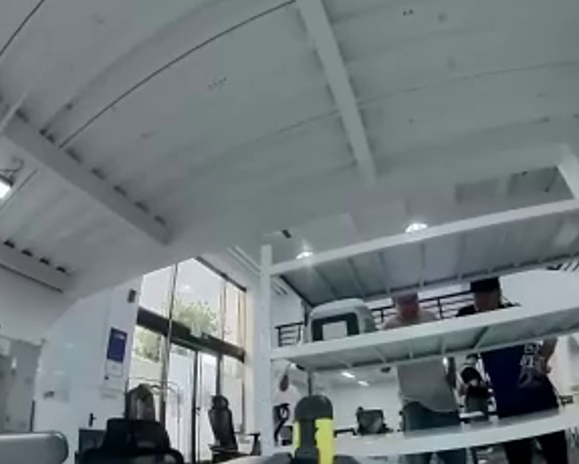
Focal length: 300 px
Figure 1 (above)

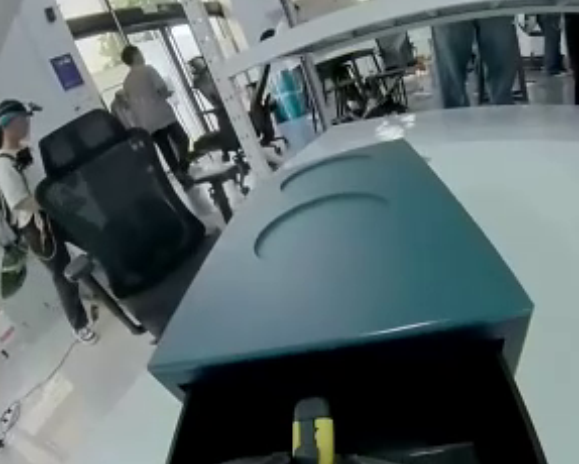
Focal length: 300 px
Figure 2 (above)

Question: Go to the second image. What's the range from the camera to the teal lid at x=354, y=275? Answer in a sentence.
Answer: The estimated depth of the teal lid at x=354, y=275 from the camera is 12 cm.

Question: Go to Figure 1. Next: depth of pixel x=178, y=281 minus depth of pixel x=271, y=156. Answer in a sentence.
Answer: Along the optical axis, pixel x=178, y=281 is offset behind pixel x=271, y=156 by 305 cm.

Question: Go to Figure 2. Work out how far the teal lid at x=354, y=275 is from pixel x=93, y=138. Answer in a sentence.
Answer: A string stretched from the teal lid at x=354, y=275 to pixel x=93, y=138 would measure 133 cm.

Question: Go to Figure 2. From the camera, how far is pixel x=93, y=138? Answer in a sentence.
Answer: The estimated depth of pixel x=93, y=138 from the camera is 111 cm.

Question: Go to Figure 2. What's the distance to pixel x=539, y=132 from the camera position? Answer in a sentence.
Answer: Pixel x=539, y=132 has a depth from the camera of 68 cm.

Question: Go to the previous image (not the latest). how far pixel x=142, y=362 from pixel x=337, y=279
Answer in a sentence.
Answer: As the crow flies, pixel x=142, y=362 to pixel x=337, y=279 is 384 cm.

